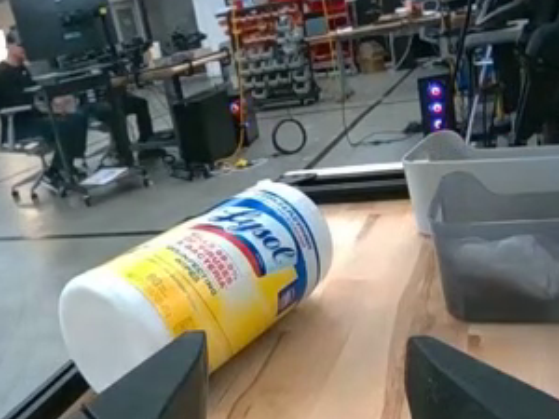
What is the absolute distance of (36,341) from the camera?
2.42 meters

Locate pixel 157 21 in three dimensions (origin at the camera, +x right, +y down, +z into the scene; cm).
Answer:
(-105.6, -160.5, 526.5)

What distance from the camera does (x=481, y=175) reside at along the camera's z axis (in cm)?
56.8

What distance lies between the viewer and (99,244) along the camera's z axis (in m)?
3.36

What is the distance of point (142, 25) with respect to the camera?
17.237 feet

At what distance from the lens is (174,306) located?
1.304 feet

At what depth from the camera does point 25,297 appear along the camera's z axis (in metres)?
2.87

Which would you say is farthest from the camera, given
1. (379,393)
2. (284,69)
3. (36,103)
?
(284,69)

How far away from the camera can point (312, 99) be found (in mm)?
5122

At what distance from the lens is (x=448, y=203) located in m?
0.56

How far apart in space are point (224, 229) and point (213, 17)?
509.7 cm

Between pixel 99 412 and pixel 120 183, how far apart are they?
179.95 inches

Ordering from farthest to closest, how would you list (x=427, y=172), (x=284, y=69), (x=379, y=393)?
1. (x=284, y=69)
2. (x=427, y=172)
3. (x=379, y=393)

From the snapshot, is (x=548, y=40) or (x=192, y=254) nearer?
(x=192, y=254)

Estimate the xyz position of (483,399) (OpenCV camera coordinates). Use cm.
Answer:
(2.7, 2.5, 7.8)

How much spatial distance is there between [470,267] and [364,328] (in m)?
0.10

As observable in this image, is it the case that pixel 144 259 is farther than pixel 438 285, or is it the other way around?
pixel 438 285

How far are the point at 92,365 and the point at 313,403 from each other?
170 mm

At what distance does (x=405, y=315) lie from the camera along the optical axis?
494 mm

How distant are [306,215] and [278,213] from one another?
0.089 feet

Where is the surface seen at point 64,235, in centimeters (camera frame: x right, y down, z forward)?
(-130.9, 16.1, 360.5)

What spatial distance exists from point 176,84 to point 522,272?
4.18 meters
